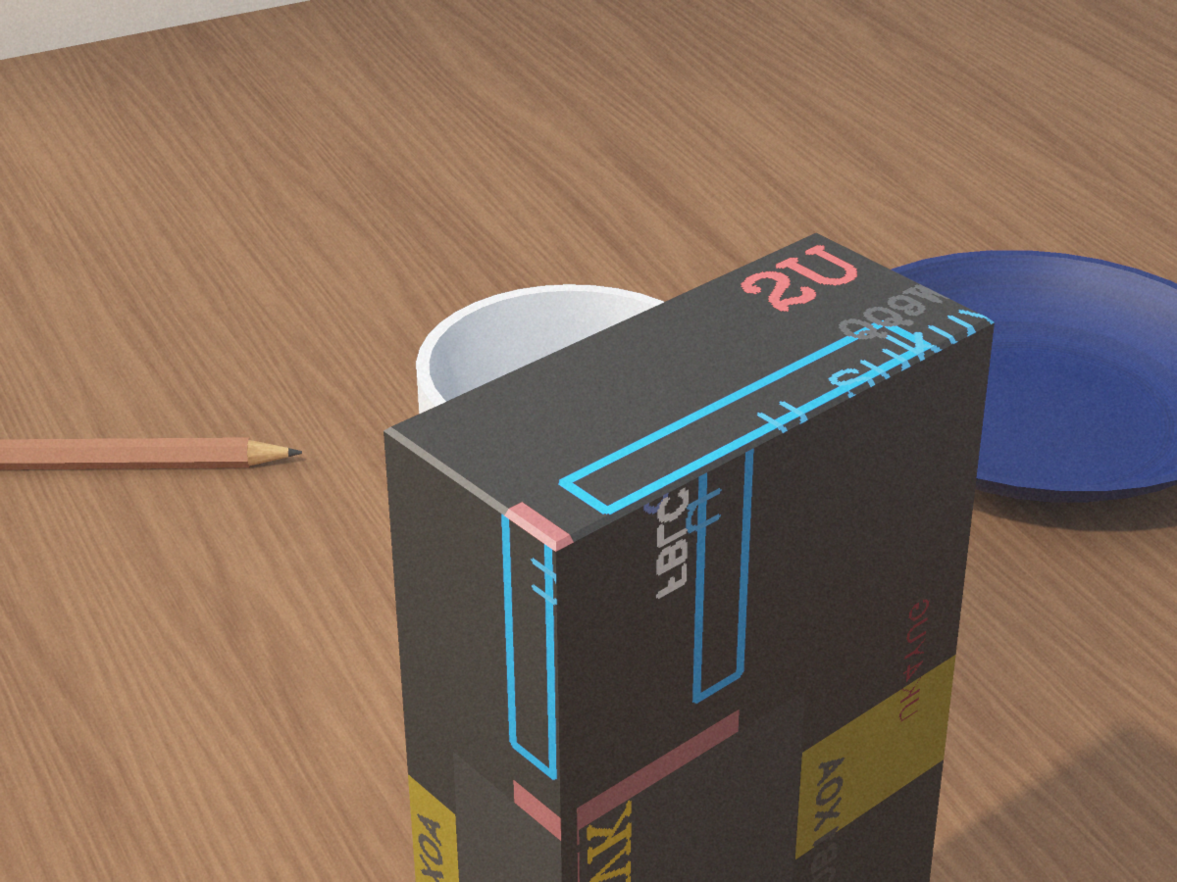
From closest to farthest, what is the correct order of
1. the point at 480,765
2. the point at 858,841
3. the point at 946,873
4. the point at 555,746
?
the point at 555,746
the point at 480,765
the point at 858,841
the point at 946,873

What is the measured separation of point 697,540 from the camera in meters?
0.312

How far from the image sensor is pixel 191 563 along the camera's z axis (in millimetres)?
581

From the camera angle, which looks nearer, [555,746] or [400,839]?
[555,746]

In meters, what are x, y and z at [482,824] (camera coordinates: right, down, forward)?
(-0.017, 0.061, 0.340)

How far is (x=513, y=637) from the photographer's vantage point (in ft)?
1.016

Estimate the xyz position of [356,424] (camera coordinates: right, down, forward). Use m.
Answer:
(-0.069, -0.005, 0.636)

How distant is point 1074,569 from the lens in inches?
22.69

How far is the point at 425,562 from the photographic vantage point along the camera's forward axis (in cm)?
32.2

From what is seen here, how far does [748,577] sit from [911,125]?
0.504m

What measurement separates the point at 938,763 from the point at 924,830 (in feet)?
0.051

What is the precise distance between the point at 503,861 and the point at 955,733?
21.0 centimetres

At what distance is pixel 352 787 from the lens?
0.508m

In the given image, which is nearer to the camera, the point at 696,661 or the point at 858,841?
the point at 696,661

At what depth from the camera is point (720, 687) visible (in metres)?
0.333

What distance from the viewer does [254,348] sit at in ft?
2.206

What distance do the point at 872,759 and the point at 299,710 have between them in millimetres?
198

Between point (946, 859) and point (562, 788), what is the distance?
19.6cm

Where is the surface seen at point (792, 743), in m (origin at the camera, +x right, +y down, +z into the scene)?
(0.034, 0.050, 0.355)

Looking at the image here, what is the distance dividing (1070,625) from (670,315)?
0.251 m

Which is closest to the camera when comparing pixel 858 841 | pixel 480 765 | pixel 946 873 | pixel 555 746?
pixel 555 746

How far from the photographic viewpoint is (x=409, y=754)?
1.151 ft
